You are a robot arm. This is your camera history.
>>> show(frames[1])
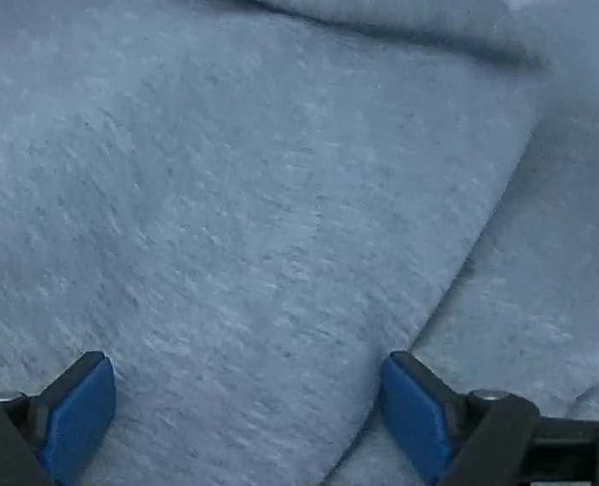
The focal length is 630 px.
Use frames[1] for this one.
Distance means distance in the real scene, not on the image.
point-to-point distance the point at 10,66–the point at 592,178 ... 226 mm.
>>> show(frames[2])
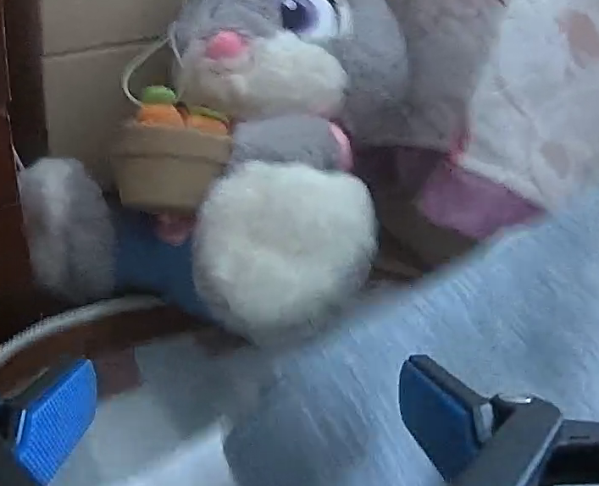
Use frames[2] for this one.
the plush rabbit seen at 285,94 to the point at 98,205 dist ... 198 mm.
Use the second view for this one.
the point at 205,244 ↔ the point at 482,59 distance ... 301 mm.
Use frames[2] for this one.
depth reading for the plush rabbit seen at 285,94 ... 535 mm.
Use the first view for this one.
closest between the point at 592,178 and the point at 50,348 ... The point at 50,348.
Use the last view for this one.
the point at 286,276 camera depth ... 459 mm.
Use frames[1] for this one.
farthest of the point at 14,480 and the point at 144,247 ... The point at 144,247.
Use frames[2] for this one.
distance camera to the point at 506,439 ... 91 mm.
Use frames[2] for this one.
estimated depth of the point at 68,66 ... 625 mm.
